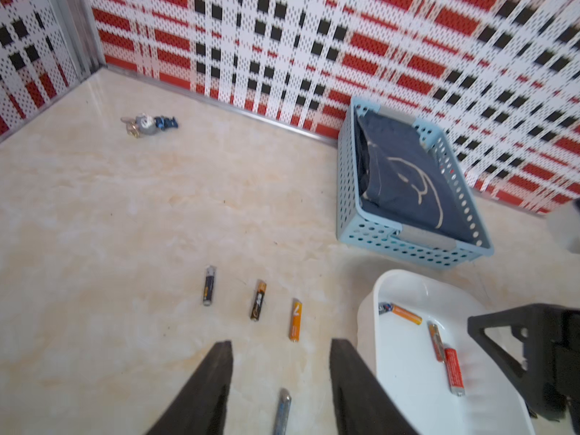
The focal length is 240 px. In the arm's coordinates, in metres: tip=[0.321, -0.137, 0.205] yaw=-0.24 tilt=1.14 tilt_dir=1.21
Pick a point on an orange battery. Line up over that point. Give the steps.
Orange battery: at (295, 319)
Spot straight below the gripper: (229, 392)
Offset right in the image: about 0.069 m
Offset up in the image: about 0.070 m
Image right, in the arm's axes = (cos(yaw), sin(yaw)) = (cos(-0.24), sin(-0.24)) = (0.971, -0.238)
Image up, in the arm's axes = (-sin(yaw), cos(yaw)) = (0.238, 0.971)
Move = offset right * image right + offset up * image up = 0.069 * (0.971, -0.238) + 0.070 * (0.238, 0.971) = (0.084, 0.052) m
Goal = tip + move = (0.321, -0.137) + (0.084, 0.052) = (0.405, -0.085) m
Length of the move = sqrt(0.084^2 + 0.052^2) = 0.099 m
Lined up to begin with (within 0.02 m)? 0.099 >= 0.02, so no
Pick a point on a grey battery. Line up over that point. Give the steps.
Grey battery: at (282, 410)
Spot straight below the gripper: (229, 392)
Offset right in the image: about 0.054 m
Offset up in the image: about -0.014 m
Image right, in the arm's axes = (cos(yaw), sin(yaw)) = (cos(-0.24), sin(-0.24)) = (0.971, -0.238)
Image up, in the arm's axes = (-sin(yaw), cos(yaw)) = (0.238, 0.971)
Move = offset right * image right + offset up * image up = 0.054 * (0.971, -0.238) + (-0.014) * (0.238, 0.971) = (0.049, -0.026) m
Goal = tip + move = (0.321, -0.137) + (0.049, -0.026) = (0.370, -0.163) m
Length of the move = sqrt(0.049^2 + (-0.026)^2) = 0.055 m
Lined up to begin with (within 0.02 m)? 0.055 >= 0.02, so no
